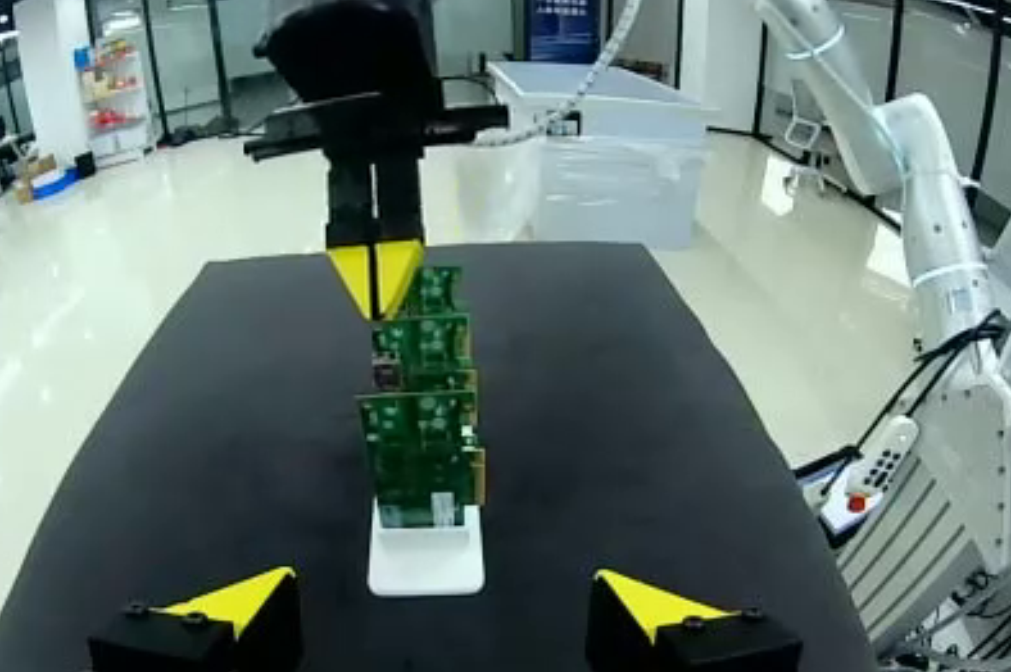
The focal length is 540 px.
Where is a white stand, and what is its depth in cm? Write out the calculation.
Pixel: (411, 560)
Edge pixels: (371, 551), (481, 554)
Size in pixels = √((481 - 371)² + (554 - 551)²) = 110 px
Actual size ≈ 7.9 cm
Distance = focal length × actual size / size in pixels = 540 × 7.9 / 110 = 38.8 cm
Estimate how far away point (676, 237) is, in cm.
249.6
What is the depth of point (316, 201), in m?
3.182
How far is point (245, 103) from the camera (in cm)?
484.7
